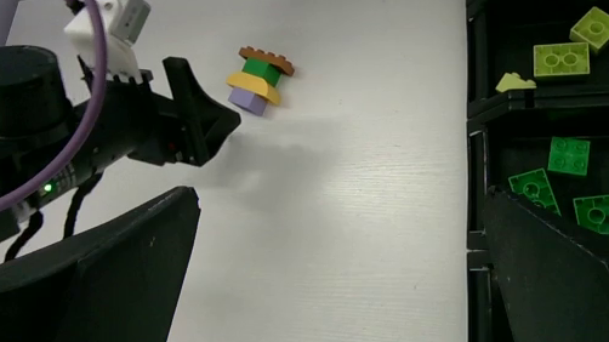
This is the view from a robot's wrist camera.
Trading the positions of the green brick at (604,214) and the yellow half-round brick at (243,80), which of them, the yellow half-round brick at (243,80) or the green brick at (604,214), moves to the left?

the green brick

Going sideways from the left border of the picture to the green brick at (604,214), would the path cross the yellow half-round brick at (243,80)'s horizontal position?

yes

